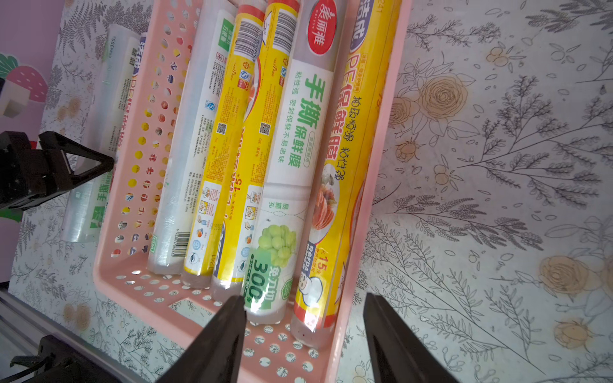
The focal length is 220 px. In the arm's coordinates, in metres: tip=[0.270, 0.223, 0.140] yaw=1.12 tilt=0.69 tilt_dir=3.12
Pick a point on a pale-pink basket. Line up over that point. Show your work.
Pale-pink basket: at (146, 132)
Spot straight below the gripper: (340, 269)
Error right in the picture ≈ -0.211 m
Error up in the picture ≈ 0.129 m
Picture right, in the arm's axes = (cos(yaw), sin(yaw)) = (cos(1.12), sin(1.12)) = (0.436, 0.900)
Picture up, in the arm's axes = (-sin(yaw), cos(yaw)) = (-0.900, 0.436)
Move = error right × picture right + error up × picture up = -0.211 × (0.436, 0.900) + 0.129 × (-0.900, 0.436) = (-0.208, -0.134) m
Goal = tip + move = (0.270, 0.223) + (-0.208, -0.134) = (0.062, 0.089) m
Length of the move = √((-0.208)² + (-0.134)²) = 0.247 m
Lined up before moving (within 0.02 m)? 0.247 ≥ 0.02, so no
